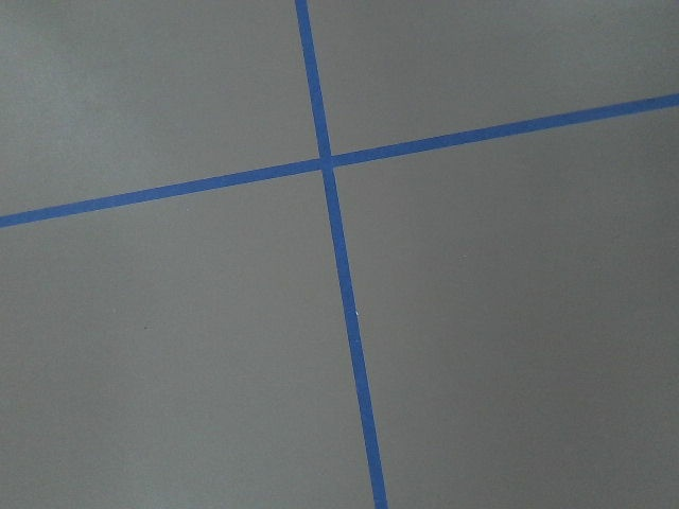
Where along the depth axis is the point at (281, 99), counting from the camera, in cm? 42.3 centimetres
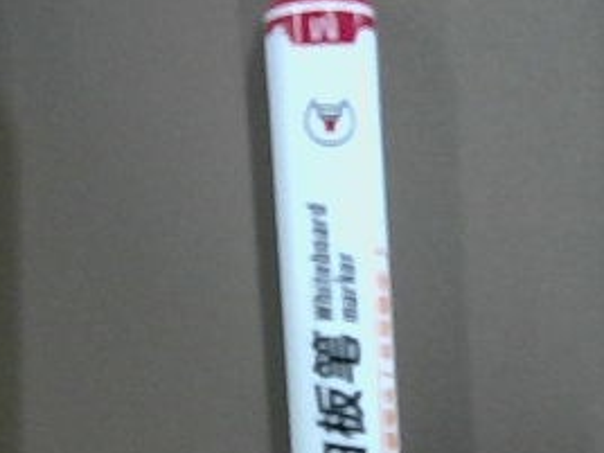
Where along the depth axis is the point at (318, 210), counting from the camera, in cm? 14.6 centimetres
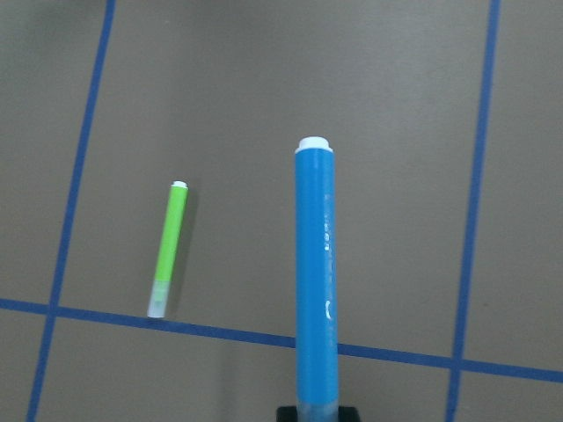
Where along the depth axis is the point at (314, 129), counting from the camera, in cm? 40.9 centimetres
